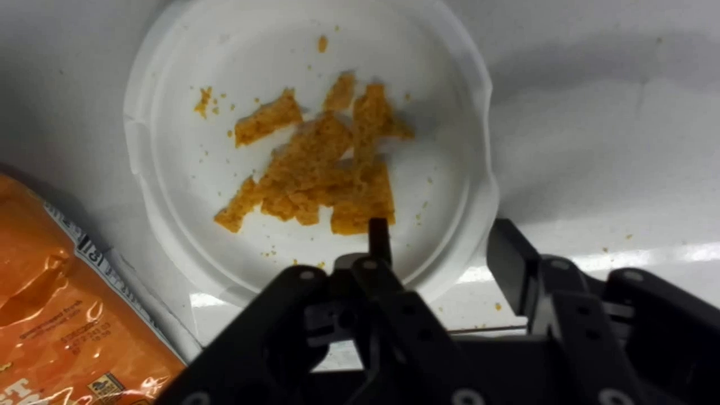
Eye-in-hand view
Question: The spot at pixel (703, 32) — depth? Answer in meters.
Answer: Maybe 0.137 m.

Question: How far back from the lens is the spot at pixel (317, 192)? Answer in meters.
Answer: Somewhere near 0.172 m.

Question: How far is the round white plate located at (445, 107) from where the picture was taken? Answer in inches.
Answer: 6.2 in or so.

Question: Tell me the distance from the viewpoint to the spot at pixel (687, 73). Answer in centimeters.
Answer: About 14.2 cm.

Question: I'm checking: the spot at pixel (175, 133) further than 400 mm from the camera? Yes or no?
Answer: no

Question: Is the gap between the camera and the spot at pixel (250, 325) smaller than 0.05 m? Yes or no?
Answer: no

